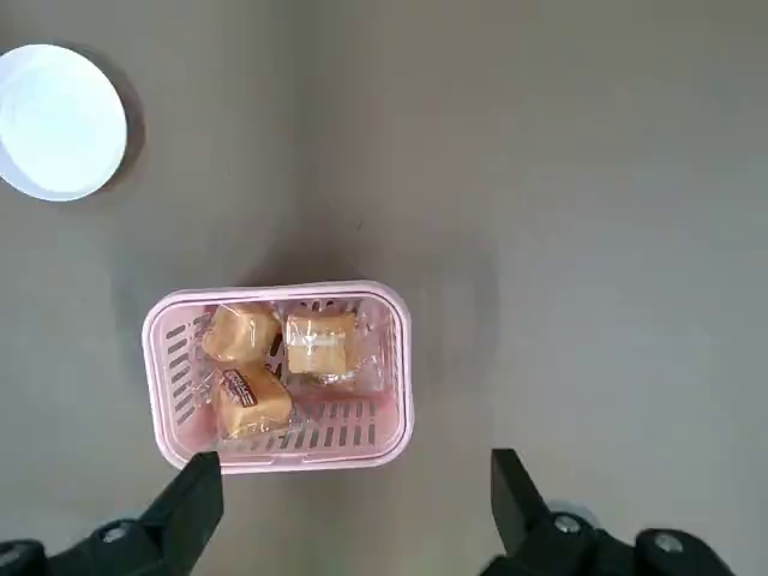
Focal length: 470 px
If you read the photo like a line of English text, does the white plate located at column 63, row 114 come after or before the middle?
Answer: Before.
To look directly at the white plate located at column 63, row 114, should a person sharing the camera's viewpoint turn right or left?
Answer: Left.
